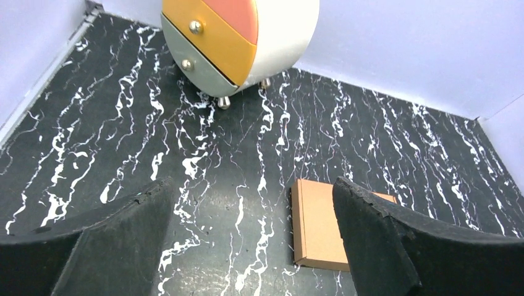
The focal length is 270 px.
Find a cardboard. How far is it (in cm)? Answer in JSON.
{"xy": [319, 245], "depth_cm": 39.9}
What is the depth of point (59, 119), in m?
0.416
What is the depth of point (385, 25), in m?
0.622
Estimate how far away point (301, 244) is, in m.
0.397
